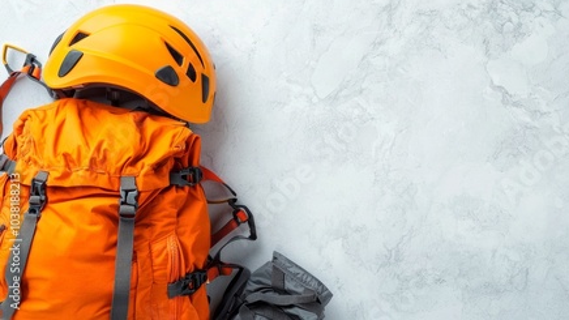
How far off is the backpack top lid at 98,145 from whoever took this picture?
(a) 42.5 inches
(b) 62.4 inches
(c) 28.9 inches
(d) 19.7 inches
(a)
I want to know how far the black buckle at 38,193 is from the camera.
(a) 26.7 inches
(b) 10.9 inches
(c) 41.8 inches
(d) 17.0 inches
(c)
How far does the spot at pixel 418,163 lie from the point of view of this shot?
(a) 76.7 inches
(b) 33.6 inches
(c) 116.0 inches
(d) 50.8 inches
(d)
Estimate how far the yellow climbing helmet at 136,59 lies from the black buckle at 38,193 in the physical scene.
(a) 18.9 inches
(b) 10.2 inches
(b)
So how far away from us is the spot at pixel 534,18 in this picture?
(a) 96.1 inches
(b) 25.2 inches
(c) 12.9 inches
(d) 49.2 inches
(d)
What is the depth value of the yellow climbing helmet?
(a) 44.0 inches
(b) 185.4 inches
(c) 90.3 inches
(a)
